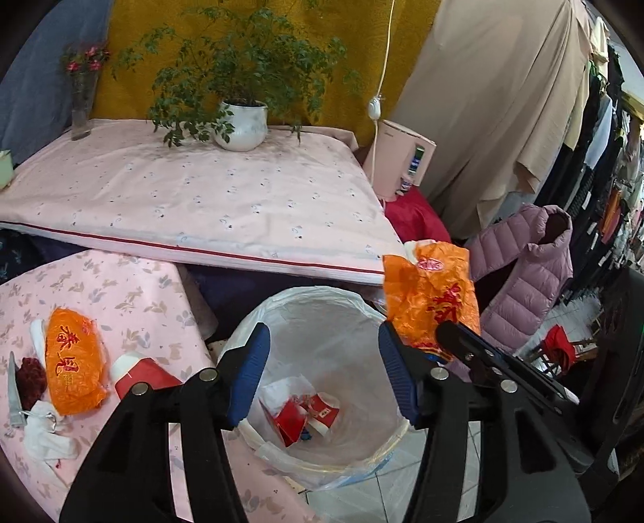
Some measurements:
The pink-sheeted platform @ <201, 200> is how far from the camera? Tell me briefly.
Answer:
0.419m, roughly.
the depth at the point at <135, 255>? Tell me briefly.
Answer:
0.323m.
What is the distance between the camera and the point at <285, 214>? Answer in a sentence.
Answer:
The point at <285, 214> sits about 0.457m away.
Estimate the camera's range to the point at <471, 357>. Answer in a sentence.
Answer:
It's roughly 0.125m from the lens.
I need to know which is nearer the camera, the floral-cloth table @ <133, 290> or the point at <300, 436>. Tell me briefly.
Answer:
Closer: the floral-cloth table @ <133, 290>
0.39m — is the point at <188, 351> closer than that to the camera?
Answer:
yes
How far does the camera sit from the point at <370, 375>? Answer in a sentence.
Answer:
It's 0.385m away.
